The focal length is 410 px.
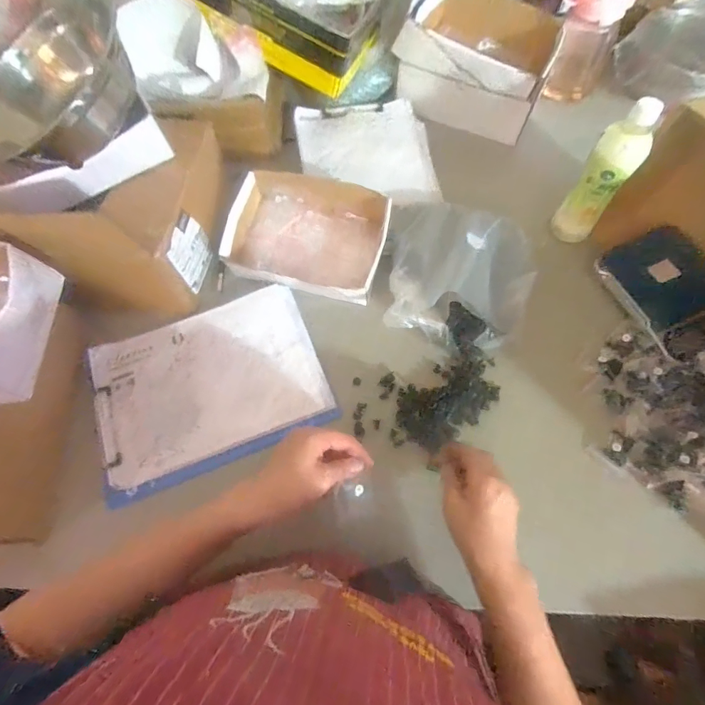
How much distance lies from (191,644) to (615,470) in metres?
0.506

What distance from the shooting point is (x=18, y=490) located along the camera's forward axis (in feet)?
1.535

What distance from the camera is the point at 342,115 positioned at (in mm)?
748

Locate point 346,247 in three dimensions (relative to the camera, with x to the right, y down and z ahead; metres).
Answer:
(-0.009, -0.164, 0.635)

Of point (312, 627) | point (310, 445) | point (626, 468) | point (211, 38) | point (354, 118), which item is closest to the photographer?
point (312, 627)

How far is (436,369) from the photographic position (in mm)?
569

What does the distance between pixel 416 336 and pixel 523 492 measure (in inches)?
9.74

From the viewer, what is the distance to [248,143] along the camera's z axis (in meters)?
0.699

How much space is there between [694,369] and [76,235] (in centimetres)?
80.7

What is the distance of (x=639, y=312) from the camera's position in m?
0.589

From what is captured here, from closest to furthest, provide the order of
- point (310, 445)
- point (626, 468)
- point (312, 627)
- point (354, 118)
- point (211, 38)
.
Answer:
point (312, 627) < point (310, 445) < point (626, 468) < point (211, 38) < point (354, 118)

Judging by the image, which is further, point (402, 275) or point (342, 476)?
point (402, 275)

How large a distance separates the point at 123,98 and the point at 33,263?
0.787 feet

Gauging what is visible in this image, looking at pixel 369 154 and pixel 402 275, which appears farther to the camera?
pixel 369 154

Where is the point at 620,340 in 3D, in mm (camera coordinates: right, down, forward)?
(381, -18, 576)

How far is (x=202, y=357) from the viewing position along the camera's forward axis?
58.2 cm

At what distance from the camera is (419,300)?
1.815ft

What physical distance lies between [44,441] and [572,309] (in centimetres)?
73.7

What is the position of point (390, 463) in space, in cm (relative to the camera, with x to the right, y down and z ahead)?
(4.9, 14.4, 52.4)

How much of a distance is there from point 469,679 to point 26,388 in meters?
0.494

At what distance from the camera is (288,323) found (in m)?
0.595

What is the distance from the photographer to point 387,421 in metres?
0.548

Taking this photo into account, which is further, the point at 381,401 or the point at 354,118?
the point at 354,118
